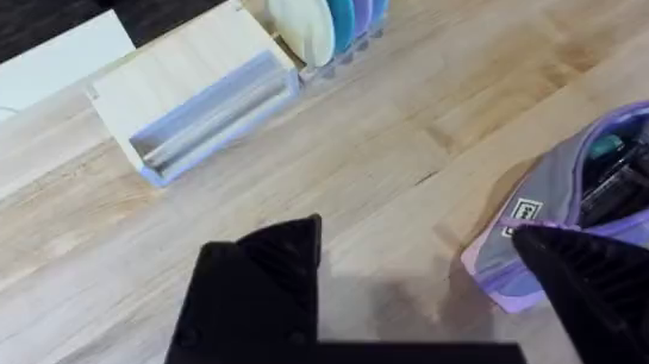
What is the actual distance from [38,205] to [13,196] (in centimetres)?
3.1

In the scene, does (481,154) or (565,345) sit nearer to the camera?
(565,345)

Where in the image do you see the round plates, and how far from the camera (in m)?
[326,8], 0.396 m

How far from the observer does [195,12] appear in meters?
1.666

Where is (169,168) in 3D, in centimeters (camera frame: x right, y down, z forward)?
(-16.1, -1.4, 45.0)

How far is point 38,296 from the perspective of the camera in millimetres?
421

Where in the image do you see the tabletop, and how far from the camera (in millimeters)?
[445,104], 474 millimeters

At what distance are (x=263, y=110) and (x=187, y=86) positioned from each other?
8.2 cm

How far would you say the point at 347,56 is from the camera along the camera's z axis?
19.58 inches

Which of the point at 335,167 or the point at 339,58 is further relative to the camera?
the point at 339,58

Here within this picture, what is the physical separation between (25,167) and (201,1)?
4.588ft

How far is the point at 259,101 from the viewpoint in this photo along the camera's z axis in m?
0.469

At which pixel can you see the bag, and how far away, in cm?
(565, 211), 34.6 cm

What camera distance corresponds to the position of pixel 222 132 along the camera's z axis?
462 mm

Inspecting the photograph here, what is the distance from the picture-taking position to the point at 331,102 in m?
0.479

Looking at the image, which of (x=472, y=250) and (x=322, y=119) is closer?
(x=472, y=250)

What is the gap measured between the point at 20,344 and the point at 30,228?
0.113m

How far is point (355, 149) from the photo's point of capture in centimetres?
46.0

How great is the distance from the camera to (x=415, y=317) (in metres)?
0.404

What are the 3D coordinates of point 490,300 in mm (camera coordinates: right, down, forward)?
(156, 112, 407)
